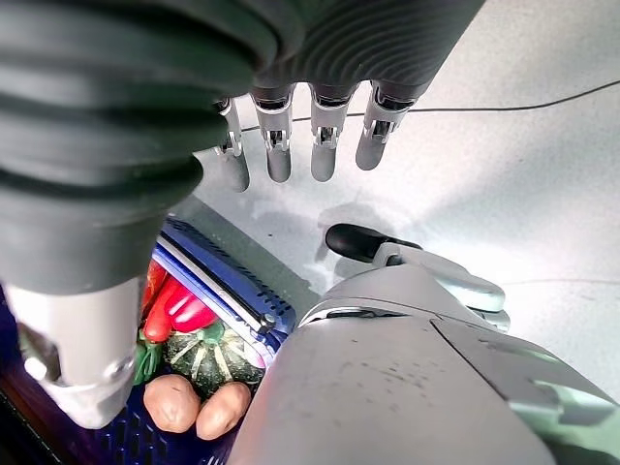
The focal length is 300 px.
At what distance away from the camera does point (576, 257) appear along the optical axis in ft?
1.793

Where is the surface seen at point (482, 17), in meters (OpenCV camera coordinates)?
(0.355, -0.428, 0.574)

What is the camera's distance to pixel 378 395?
3.26 inches

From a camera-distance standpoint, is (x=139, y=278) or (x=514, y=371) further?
(x=514, y=371)

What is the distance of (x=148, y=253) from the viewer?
63mm

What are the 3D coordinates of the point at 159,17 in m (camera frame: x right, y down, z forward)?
(-0.017, -0.028, 0.038)

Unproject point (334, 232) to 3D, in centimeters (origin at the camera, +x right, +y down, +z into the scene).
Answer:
(8.1, -2.8, 61.1)

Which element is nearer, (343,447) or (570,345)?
(343,447)

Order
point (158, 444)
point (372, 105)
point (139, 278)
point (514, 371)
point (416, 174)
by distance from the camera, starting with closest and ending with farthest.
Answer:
point (139, 278)
point (514, 371)
point (372, 105)
point (158, 444)
point (416, 174)

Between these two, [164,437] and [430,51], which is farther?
[164,437]

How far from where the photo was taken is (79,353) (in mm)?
64

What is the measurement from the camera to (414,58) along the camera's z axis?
76mm

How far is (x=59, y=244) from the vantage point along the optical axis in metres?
0.047

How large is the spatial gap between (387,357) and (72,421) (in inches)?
19.43

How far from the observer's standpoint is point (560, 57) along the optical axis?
0.539m

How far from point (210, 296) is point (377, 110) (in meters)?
0.258

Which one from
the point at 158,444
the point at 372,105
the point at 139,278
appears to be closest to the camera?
the point at 139,278

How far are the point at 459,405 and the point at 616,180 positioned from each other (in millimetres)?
703

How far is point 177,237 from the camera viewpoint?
0.371 metres

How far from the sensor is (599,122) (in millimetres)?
533

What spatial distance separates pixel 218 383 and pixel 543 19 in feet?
2.823

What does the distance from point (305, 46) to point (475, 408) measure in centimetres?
9.8

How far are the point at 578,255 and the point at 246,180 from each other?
0.643 meters
